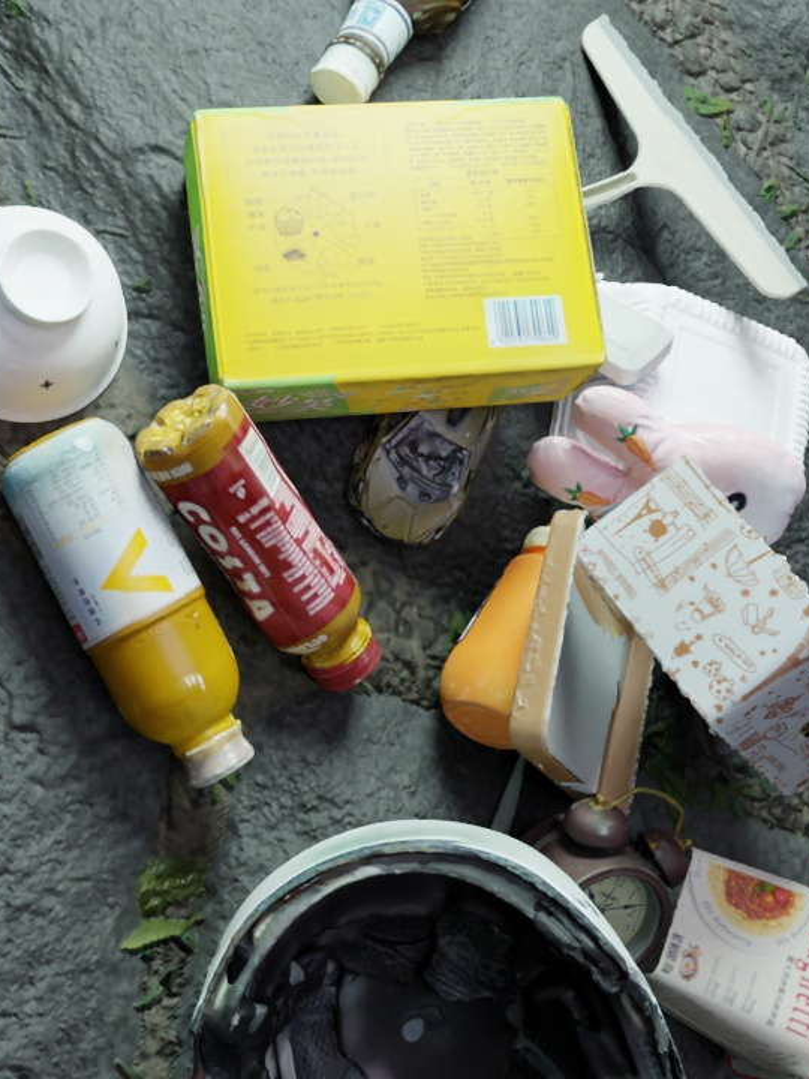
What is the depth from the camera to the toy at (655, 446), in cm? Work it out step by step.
Opposite edges: (537, 441), (788, 525)
Real size across the line of sight ≈ 15.6 cm
Size in pixels = √((788 − 537)² + (525 − 441)²) = 265 px
Focal length ≈ 1370 px
Distance = focal length × real size ÷ size in pixels = 1370 × 15.6 ÷ 265 = 80.6 cm
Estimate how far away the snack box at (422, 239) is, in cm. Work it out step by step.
Opposite edges: (195, 258), (592, 258)
Real size across the line of sight ≈ 21.7 cm
Size in pixels = 592 − 195 = 397 px
Distance = focal length × real size ÷ size in pixels = 1370 × 21.7 ÷ 397 = 74.9 cm
